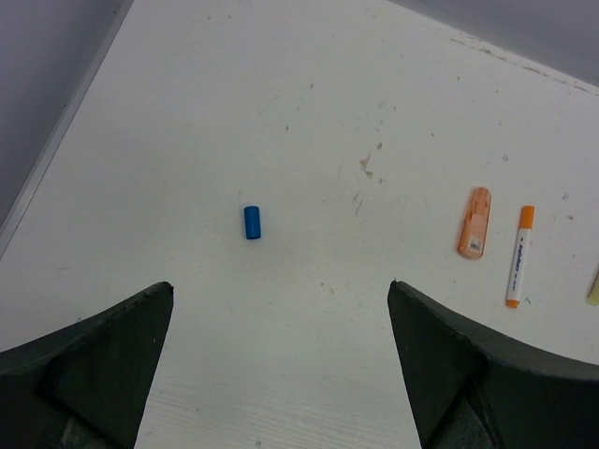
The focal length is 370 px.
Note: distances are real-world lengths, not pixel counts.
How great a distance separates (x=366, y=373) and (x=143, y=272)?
0.763 feet

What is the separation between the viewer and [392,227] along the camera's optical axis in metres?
0.394

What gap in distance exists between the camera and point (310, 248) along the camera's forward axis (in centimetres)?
37.2

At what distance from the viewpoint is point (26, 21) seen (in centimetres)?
32.0

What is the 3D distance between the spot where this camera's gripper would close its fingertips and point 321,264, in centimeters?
22.3

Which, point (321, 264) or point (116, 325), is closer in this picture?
point (116, 325)

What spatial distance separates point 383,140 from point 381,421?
0.293 m

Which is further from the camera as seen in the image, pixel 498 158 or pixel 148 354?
pixel 498 158

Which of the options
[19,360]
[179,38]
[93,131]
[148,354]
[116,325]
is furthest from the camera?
[179,38]

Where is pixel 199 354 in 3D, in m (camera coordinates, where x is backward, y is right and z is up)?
(-0.330, -0.096, -0.115)

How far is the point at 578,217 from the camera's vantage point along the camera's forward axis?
0.444 meters

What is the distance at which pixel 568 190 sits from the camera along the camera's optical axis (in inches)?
17.74

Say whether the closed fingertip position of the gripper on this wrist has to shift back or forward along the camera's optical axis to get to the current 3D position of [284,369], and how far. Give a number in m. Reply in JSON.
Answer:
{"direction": "forward", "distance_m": 0.192}

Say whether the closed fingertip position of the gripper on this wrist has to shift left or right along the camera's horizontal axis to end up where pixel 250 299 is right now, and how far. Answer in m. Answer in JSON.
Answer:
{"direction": "left", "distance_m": 0.044}

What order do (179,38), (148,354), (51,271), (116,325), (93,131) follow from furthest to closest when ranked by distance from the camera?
(179,38) → (93,131) → (51,271) → (148,354) → (116,325)

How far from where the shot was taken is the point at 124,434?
10.4cm

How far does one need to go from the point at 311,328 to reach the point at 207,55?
1.026ft

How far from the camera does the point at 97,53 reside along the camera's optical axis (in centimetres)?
38.4

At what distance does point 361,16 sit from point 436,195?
9.61 inches

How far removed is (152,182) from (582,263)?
1.621 ft

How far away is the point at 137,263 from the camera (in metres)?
0.337

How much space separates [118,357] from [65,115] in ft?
1.153

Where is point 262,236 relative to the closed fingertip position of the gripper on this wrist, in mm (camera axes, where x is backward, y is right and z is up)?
(-217, -34, 16)

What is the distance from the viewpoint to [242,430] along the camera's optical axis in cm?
32.3

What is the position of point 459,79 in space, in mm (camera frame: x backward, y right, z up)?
(-458, 195, 188)

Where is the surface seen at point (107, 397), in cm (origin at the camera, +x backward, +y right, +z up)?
(-9.4, -5.2, -4.4)

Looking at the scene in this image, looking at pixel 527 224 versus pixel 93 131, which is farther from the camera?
pixel 527 224
